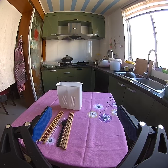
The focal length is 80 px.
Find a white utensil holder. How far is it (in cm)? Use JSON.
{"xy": [70, 97], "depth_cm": 43.7}
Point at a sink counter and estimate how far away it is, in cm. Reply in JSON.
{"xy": [147, 81], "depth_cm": 82.8}
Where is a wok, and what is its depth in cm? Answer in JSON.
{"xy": [67, 59], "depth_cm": 195.8}
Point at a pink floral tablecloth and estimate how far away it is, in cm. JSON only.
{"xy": [97, 135], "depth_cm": 29.0}
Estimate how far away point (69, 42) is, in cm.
215.8
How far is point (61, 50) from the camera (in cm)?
217.8
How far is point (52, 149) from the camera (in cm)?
21.3
